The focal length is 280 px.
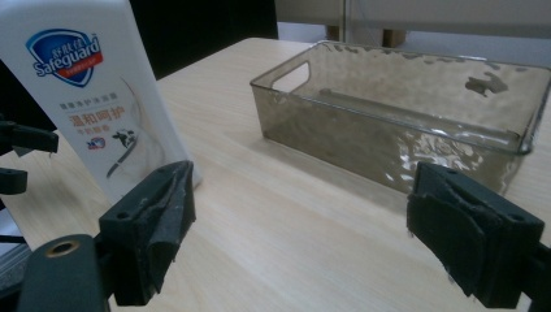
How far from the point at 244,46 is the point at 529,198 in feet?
2.020

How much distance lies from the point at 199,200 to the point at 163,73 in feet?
4.351

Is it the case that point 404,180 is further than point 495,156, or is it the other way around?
point 404,180

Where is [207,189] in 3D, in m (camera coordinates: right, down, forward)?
(-0.075, 0.037, 0.314)

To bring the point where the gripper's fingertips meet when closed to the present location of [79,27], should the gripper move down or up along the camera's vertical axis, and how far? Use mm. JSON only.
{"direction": "up", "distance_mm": 94}

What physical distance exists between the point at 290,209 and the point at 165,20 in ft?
4.587

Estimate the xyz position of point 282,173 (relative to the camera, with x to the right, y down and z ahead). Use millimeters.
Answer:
(8, 20, 315)

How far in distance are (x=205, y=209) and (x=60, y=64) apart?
0.172 meters

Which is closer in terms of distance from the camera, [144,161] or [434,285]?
[434,285]

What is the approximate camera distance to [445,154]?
21.6cm

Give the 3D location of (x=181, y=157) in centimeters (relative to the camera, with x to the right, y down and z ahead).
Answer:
(-9.4, 0.2, 28.3)

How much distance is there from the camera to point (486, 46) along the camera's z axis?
1.869 m

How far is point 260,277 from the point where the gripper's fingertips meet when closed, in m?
0.145

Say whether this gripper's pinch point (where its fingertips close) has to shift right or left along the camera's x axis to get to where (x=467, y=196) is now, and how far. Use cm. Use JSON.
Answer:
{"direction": "right", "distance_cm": 4.1}

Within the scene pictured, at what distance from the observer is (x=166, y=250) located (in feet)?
0.237

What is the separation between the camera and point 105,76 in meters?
0.213

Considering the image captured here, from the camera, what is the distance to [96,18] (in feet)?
0.635

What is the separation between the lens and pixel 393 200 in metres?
0.263

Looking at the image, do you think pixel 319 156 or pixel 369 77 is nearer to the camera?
pixel 319 156

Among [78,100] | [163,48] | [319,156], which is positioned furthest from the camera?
[163,48]

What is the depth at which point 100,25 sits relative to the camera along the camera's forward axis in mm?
196

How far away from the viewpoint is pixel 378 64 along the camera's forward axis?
1.218 feet

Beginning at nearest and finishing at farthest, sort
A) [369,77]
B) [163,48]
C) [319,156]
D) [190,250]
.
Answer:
[190,250], [319,156], [369,77], [163,48]

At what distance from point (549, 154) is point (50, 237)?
513 millimetres

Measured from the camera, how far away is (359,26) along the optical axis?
1727 mm

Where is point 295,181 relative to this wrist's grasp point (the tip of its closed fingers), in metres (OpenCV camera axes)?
(0.013, 0.021, 0.190)

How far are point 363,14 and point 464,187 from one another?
1.866m
